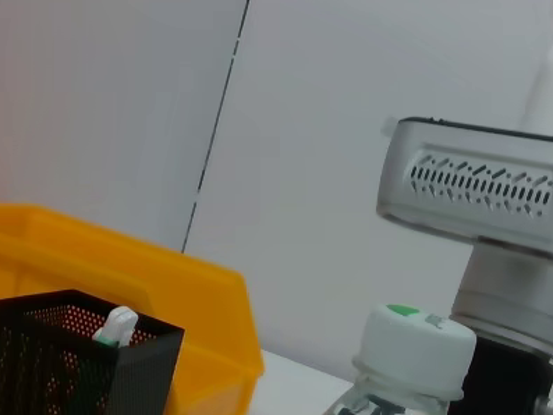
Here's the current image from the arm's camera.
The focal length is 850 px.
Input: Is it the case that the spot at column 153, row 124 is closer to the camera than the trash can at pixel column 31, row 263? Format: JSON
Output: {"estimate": false}
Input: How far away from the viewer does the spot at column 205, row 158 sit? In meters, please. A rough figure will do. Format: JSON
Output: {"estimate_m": 0.92}
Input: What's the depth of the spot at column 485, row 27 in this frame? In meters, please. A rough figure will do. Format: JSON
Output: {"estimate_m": 0.84}
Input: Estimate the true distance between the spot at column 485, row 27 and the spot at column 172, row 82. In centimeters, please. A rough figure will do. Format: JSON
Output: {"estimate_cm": 31}
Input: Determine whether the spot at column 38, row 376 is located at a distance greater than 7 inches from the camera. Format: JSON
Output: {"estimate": true}
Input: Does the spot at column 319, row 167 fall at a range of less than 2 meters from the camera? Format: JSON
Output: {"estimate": true}
